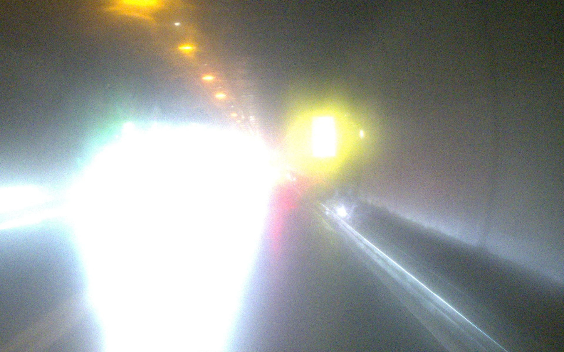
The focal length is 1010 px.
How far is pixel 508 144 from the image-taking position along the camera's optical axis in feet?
46.1

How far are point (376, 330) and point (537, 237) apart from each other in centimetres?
6210

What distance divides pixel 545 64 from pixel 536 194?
158 cm

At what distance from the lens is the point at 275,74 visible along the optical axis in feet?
243

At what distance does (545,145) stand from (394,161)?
62.2 metres

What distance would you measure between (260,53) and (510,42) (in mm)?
61009

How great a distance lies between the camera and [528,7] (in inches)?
494

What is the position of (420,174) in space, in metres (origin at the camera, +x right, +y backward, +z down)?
(10.25, -73.62, 0.15)

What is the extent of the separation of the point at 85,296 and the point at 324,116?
63.4 meters

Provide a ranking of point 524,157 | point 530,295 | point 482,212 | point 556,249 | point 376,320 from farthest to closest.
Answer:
point 376,320, point 482,212, point 524,157, point 556,249, point 530,295

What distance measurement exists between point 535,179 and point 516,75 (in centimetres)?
178

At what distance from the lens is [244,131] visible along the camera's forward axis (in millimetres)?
74274

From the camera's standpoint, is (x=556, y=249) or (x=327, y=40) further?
(x=327, y=40)

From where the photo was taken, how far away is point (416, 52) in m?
73.2

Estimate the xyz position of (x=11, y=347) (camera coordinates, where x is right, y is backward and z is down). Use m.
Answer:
(-2.17, -8.12, 1.40)

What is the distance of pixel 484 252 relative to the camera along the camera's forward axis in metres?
14.6

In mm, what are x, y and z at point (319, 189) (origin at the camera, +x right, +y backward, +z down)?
(2894, -74225, 1224)

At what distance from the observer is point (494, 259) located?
13.7 metres

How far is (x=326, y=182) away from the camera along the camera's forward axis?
7426cm

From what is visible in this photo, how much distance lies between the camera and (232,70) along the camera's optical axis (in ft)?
243

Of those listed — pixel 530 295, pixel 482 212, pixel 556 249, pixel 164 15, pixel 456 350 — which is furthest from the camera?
pixel 164 15

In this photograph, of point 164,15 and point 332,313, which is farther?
point 332,313

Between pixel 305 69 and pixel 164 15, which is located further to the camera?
pixel 305 69
